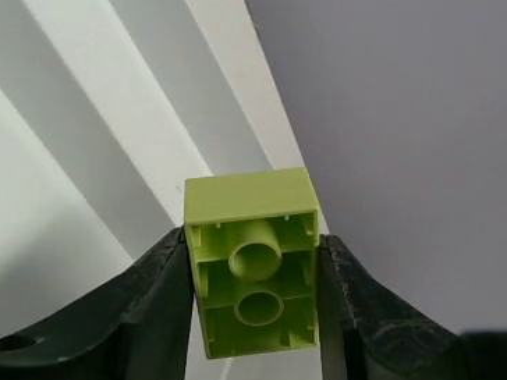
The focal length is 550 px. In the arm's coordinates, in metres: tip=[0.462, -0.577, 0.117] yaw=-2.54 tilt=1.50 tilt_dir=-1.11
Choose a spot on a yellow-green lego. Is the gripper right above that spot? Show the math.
Yellow-green lego: at (251, 223)
Where the gripper would land: (30, 289)
Offset right in the picture ~ -0.016 m (measured in the arm's xy plane; from this camera angle, the point appears right of the landing spot)
Offset up in the picture ~ -0.001 m
Picture right, in the arm's axes = (cos(yaw), sin(yaw)) = (cos(-2.54), sin(-2.54)) = (-0.824, -0.566)
Picture up, in the arm's axes = (-sin(yaw), cos(yaw)) = (0.566, -0.824)
Move = offset right * picture right + offset up * picture up = -0.016 * (-0.824, -0.566) + (-0.001) * (0.566, -0.824) = (0.013, 0.010) m
New position = tip + move = (0.462, -0.577) + (0.013, 0.010) = (0.475, -0.567) m
Length of the move = sqrt(0.013**2 + 0.010**2) = 0.016 m
Lined up (within 0.02 m)? 0.016 < 0.02, so yes
